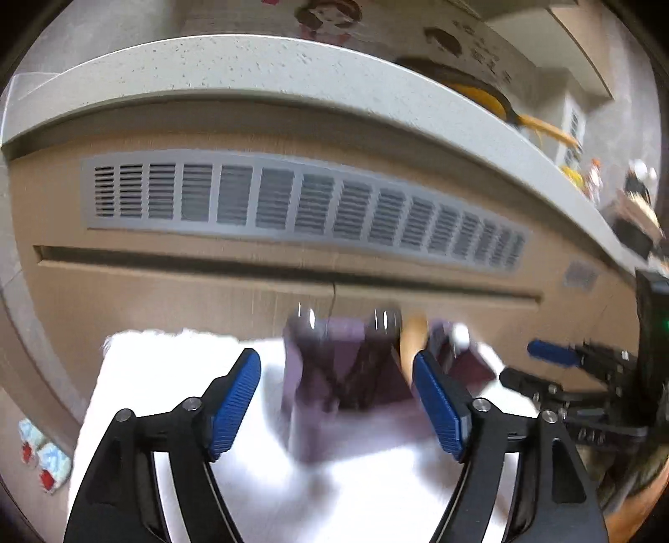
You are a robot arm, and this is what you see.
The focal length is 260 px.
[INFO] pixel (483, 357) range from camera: 8.6 inches
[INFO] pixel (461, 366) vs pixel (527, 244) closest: Pixel (461, 366)
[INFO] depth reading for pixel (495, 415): 2.5 inches
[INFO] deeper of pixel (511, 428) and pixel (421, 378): Pixel (421, 378)
